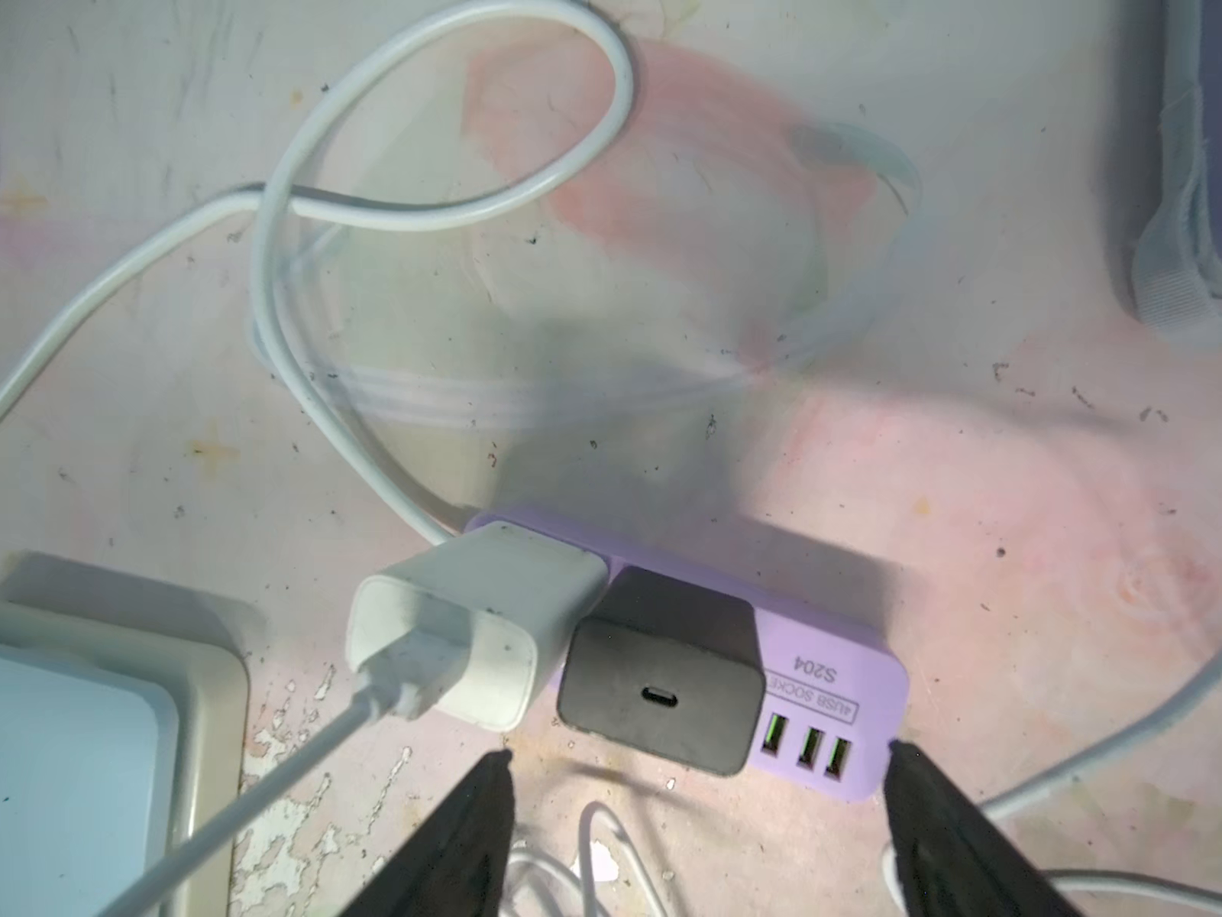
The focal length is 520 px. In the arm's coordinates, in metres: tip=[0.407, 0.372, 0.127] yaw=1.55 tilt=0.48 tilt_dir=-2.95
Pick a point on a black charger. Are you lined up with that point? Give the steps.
Black charger: at (663, 683)
Spot straight below the gripper: (702, 704)
Offset right in the picture ≈ -0.009 m
Offset up in the picture ≈ 0.005 m
Picture right, in the arm's axes = (cos(yaw), sin(yaw)) = (cos(1.55), sin(1.55)) = (0.021, 1.000)
Picture up, in the arm's axes = (-sin(yaw), cos(yaw)) = (-1.000, 0.021)
Move = offset right × picture right + offset up × picture up = -0.009 × (0.021, 1.000) + 0.005 × (-1.000, 0.021) = (-0.005, -0.009) m
Target = tip + move = (0.407, 0.372) + (-0.005, -0.009) = (0.402, 0.363) m
Distance to move = √((-0.005)² + (-0.009)²) = 0.010 m
Lined up (within 0.02 m)? 0.010 < 0.02, so yes
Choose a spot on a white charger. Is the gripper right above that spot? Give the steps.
White charger: at (463, 635)
Spot straight below the gripper: (702, 704)
Offset right in the picture ≈ -0.055 m
Offset up in the picture ≈ 0.016 m
Picture right, in the arm's axes = (cos(yaw), sin(yaw)) = (cos(1.55), sin(1.55)) = (0.021, 1.000)
Picture up, in the arm's axes = (-sin(yaw), cos(yaw)) = (-1.000, 0.021)
Move = offset right × picture right + offset up × picture up = -0.055 × (0.021, 1.000) + 0.016 × (-1.000, 0.021) = (-0.017, -0.055) m
Target = tip + move = (0.407, 0.372) + (-0.017, -0.055) = (0.390, 0.317) m
Distance to move = √((-0.017)² + (-0.055)²) = 0.058 m
Lined up (within 0.02 m)? 0.058 ≥ 0.02, so no
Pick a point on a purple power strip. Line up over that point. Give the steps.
Purple power strip: at (819, 699)
Spot straight below the gripper: (702, 704)
Offset right in the picture ≈ 0.034 m
Offset up in the picture ≈ -0.018 m
Picture right, in the arm's axes = (cos(yaw), sin(yaw)) = (cos(1.55), sin(1.55)) = (0.021, 1.000)
Picture up, in the arm's axes = (-sin(yaw), cos(yaw)) = (-1.000, 0.021)
Move = offset right × picture right + offset up × picture up = 0.034 × (0.021, 1.000) + (-0.018) × (-1.000, 0.021) = (0.019, 0.034) m
Target = tip + move = (0.407, 0.372) + (0.019, 0.034) = (0.426, 0.406) m
Distance to move = √(0.019² + 0.034²) = 0.039 m
Lined up before the move (within 0.02 m)? 0.039 ≥ 0.02, so no
